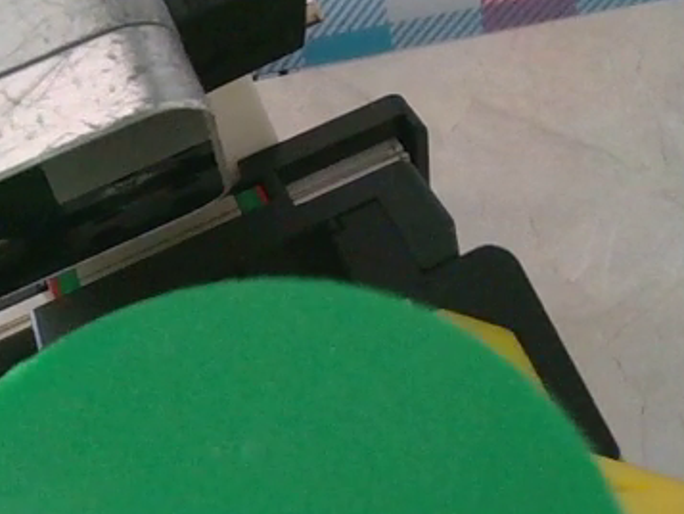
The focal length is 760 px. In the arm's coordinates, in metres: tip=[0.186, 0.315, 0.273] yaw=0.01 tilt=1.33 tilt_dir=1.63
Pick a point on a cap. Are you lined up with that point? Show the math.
Cap: at (227, 490)
Spot straight below the gripper: below the image
Offset right in the image ≈ 0.004 m
Offset up in the image ≈ -0.023 m (measured parallel to the ground, though from here the point appears above the landing spot)
Image right, in the arm's axes = (cos(yaw), sin(yaw)) = (cos(0.01), sin(0.01)) = (1.000, 0.010)
Image up, in the arm's axes = (-sin(yaw), cos(yaw)) = (-0.010, 1.000)
Move = offset right · image right + offset up · image up = 0.004 · (1.000, 0.010) + (-0.023) · (-0.010, 1.000) = (0.004, -0.023) m
Goal = tip + move = (0.186, 0.315) + (0.004, -0.023) = (0.190, 0.292) m
Length of the move = √(0.004² + (-0.023)²) = 0.023 m
Lined up (within 0.02 m)? 0.023 ≥ 0.02, so no
